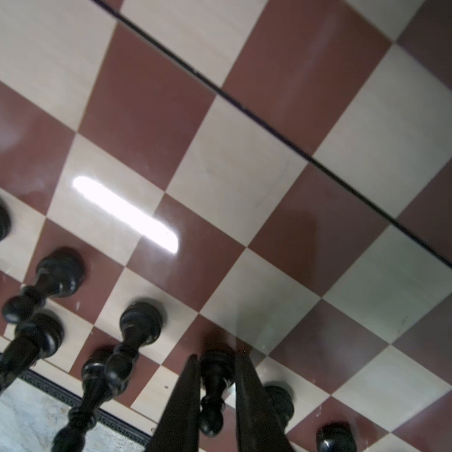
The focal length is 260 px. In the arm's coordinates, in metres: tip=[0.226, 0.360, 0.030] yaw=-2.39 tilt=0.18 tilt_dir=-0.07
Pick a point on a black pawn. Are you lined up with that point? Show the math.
Black pawn: at (213, 391)
Going straight down, the gripper lands at: (213, 367)
Gap right in the picture: about 0.001 m
Gap up in the picture: about -0.002 m
Picture right, in the arm's axes = (cos(yaw), sin(yaw)) = (cos(-2.39), sin(-2.39)) = (-0.731, -0.683)
Picture up, in the arm's axes = (-sin(yaw), cos(yaw)) = (0.683, -0.731)
Move = gap right * picture right + gap up * picture up = 0.001 * (-0.731, -0.683) + (-0.002) * (0.683, -0.731) = (-0.002, 0.001) m
New position = tip + move = (0.226, 0.360) + (-0.002, 0.001) = (0.224, 0.361) m
Distance to move = sqrt((-0.002)^2 + 0.001^2) = 0.002 m
Lined up (within 0.02 m)? 0.002 < 0.02, so yes
